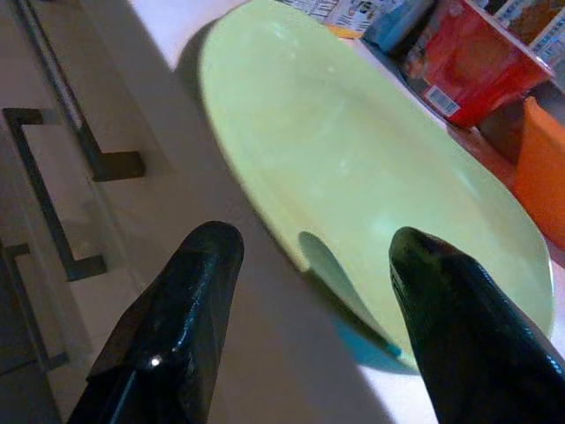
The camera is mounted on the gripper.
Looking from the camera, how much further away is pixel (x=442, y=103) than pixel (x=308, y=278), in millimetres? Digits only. 233
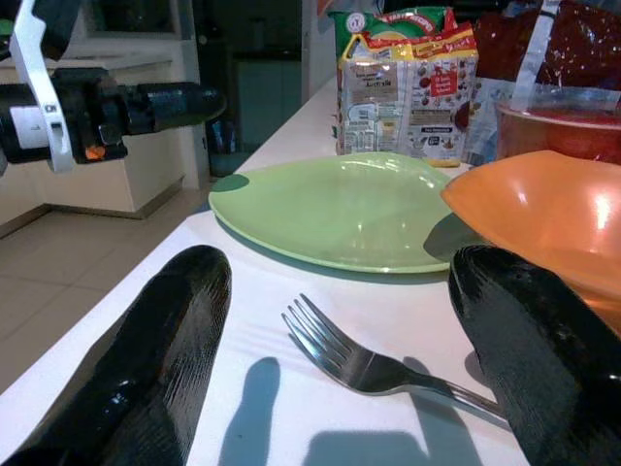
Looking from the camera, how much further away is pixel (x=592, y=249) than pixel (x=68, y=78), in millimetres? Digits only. 41
